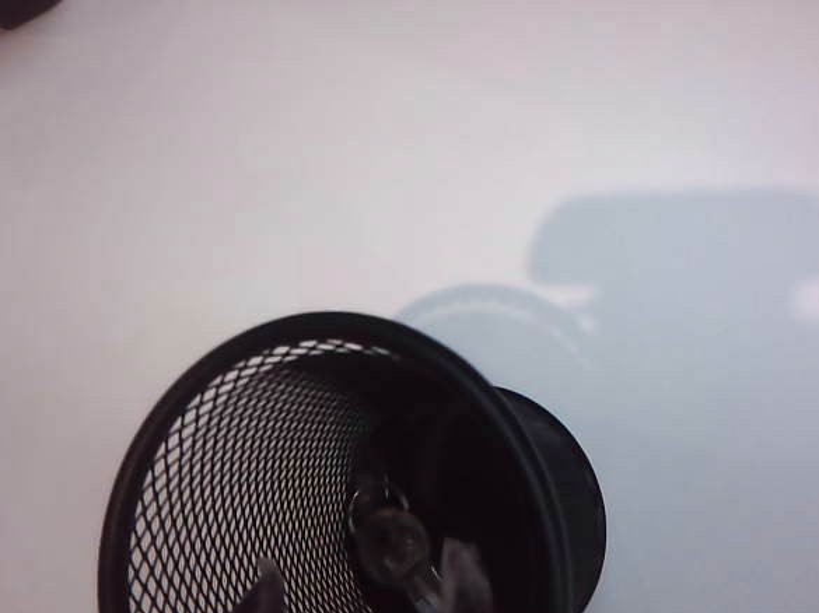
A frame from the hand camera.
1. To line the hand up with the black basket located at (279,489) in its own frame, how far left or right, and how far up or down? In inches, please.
left: 1.2, down: 1.7
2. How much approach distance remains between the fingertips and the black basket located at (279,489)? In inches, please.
2.4
